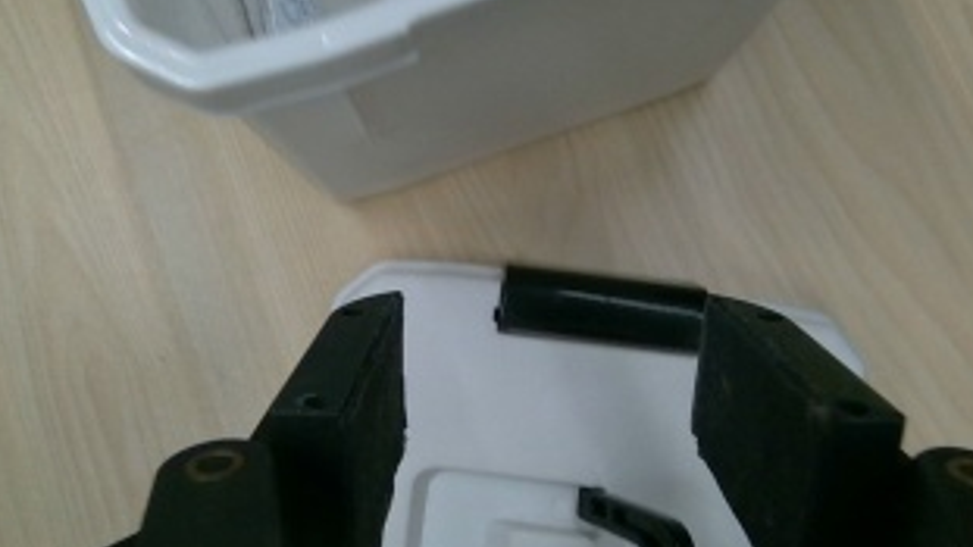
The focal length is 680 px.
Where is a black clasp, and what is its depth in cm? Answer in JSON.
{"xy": [605, 304], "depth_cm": 21.7}
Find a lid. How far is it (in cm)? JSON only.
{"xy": [511, 448], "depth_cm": 23.2}
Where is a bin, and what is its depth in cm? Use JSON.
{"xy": [448, 60], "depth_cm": 14.2}
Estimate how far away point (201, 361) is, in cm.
24.1
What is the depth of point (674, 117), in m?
0.254
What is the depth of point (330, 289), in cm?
24.4
